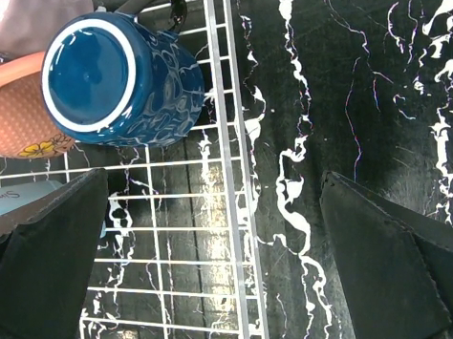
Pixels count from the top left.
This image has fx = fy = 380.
Query: Compared with the gripper, is the mauve cup at (0, 0) farther left? Return a boolean.
Result: true
Query: The mauve cup at (0, 0) doesn't move. Which way, right or left, does the dark blue mug at (123, 86) need to travel in the image to reach it?
Result: left
Query: Is the mauve cup at (0, 0) down or up from the dark blue mug at (123, 86), going by the image?
Result: up
